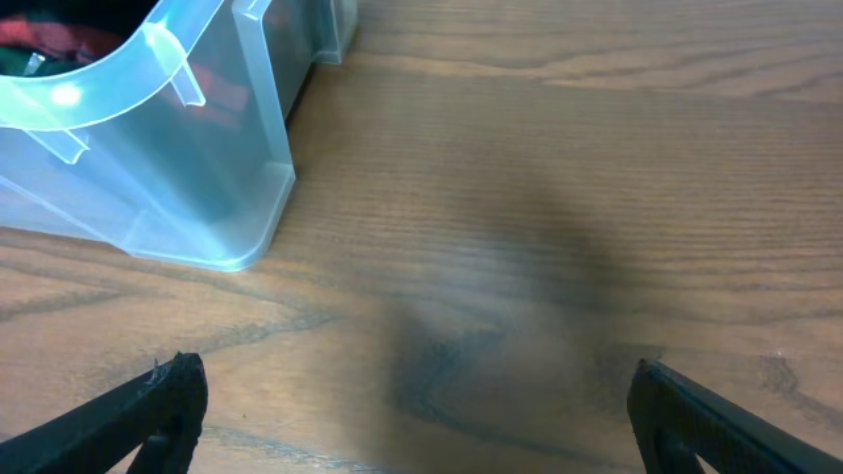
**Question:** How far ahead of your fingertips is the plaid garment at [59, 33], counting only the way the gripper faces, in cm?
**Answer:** Roughly 14.8 centimeters.

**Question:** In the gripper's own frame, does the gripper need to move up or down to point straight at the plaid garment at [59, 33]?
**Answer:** Up.

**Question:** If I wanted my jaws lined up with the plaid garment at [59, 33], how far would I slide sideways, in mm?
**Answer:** Left 169 millimeters.

